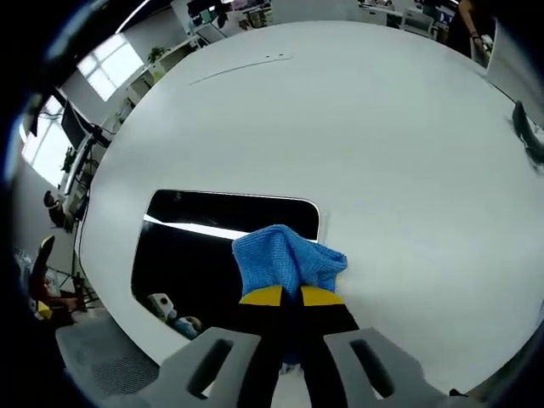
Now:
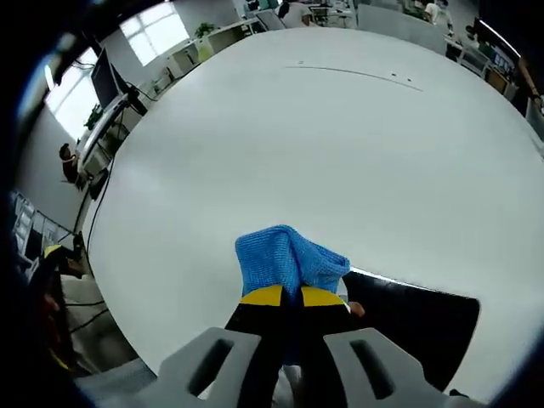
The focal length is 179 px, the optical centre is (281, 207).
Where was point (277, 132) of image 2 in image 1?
[168, 131]
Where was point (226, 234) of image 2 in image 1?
[139, 195]
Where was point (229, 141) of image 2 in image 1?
[146, 147]
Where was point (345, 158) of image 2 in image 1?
[195, 131]
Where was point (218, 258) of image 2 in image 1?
[135, 210]
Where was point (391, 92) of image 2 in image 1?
[253, 70]
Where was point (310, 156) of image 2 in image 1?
[178, 138]
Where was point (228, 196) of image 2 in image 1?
[141, 176]
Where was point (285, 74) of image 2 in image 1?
[186, 89]
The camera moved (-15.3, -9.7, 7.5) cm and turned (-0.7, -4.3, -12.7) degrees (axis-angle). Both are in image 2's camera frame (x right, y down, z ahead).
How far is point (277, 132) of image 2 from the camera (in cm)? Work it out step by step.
Match in image 1: (168, 131)
Lens distortion: too large to triangulate
Estimated depth ~ 20.6 cm
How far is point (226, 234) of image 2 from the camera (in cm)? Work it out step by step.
Match in image 1: (139, 195)
Lens distortion: too large to triangulate
Estimated depth ~ 16.5 cm
